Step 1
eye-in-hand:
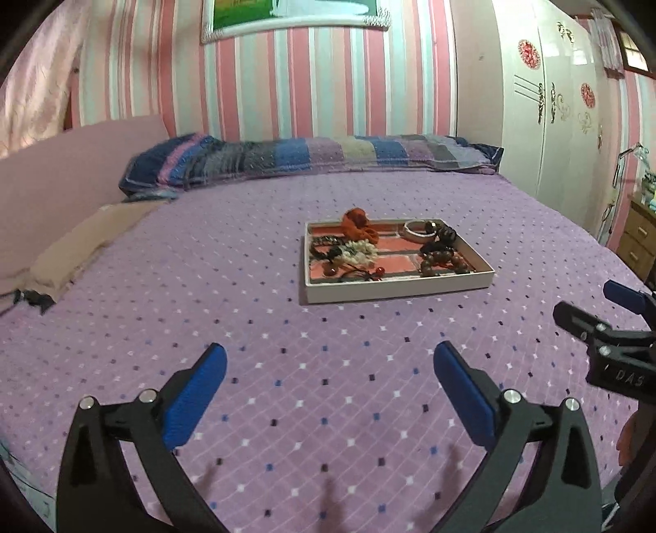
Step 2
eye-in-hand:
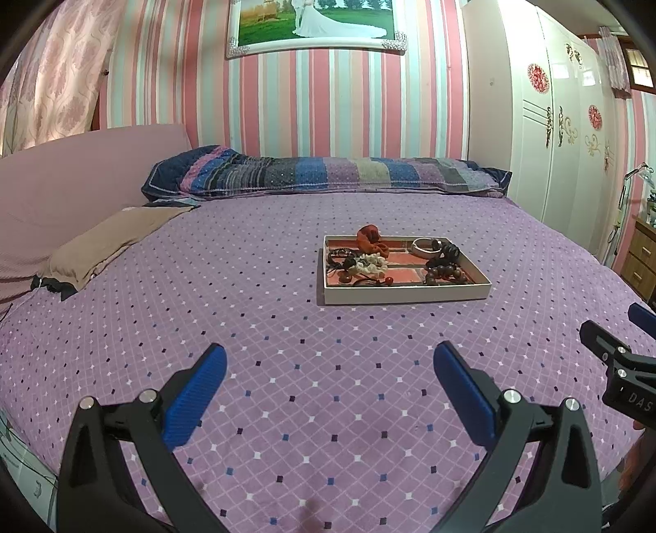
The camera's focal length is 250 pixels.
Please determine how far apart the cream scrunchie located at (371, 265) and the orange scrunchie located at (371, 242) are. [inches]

3.2 inches

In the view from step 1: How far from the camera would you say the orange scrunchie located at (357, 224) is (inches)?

20.5 inches

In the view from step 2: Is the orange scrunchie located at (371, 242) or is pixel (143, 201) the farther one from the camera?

pixel (143, 201)

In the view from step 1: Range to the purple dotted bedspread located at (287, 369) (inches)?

11.0 inches

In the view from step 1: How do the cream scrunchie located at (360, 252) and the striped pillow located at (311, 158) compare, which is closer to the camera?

the cream scrunchie

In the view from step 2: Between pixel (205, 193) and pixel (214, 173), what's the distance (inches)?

6.3 inches

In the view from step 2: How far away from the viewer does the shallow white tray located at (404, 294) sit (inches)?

16.6 inches

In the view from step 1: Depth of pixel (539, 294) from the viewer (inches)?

13.9 inches

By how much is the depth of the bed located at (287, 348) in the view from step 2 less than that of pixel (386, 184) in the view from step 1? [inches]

24.2 inches

